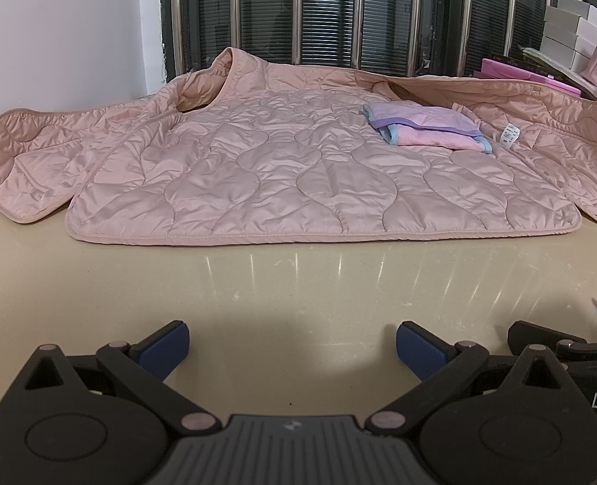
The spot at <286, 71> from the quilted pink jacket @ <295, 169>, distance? 44 centimetres
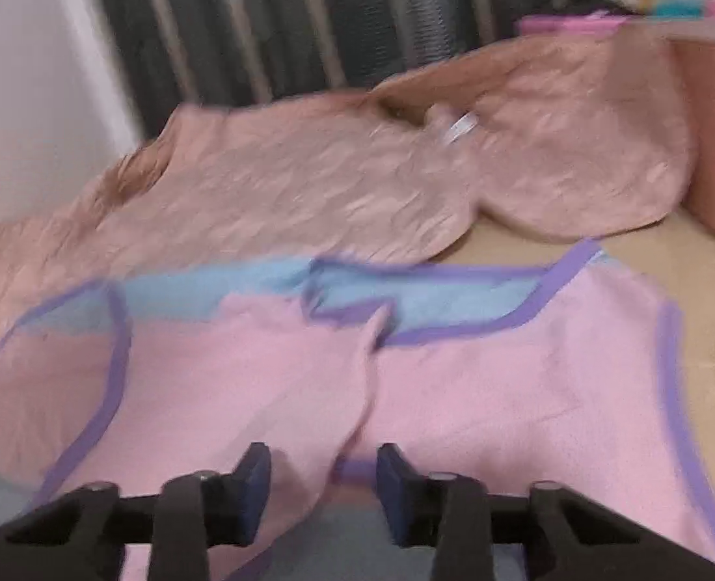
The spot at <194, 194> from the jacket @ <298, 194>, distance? 18 centimetres
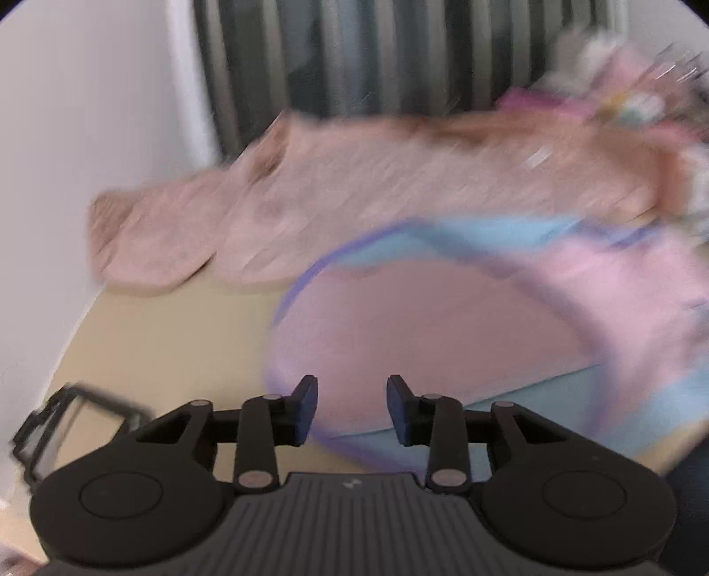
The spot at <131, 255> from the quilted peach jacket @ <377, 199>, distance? 34 centimetres
